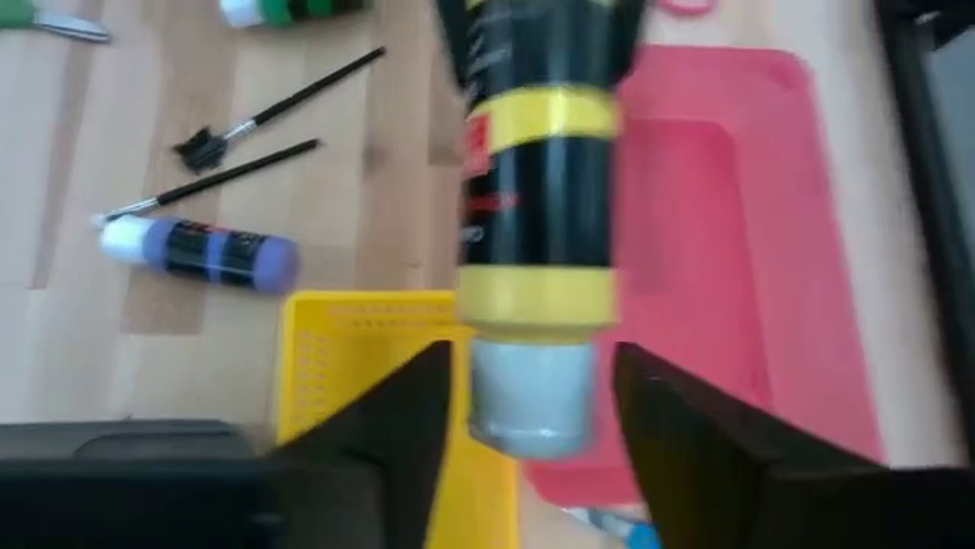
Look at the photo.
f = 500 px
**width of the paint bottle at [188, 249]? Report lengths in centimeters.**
Maybe 3.1 cm.

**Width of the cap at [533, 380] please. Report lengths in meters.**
My estimate is 0.023 m.

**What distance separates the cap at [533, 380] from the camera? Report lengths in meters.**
About 0.090 m from the camera.

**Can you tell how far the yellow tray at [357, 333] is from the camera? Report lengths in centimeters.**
The camera is 29.9 cm from the yellow tray at [357, 333].

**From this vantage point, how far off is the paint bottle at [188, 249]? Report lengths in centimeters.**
About 27.5 cm from the camera.

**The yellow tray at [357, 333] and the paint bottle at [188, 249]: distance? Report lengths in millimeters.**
Around 104 mm, point to point.

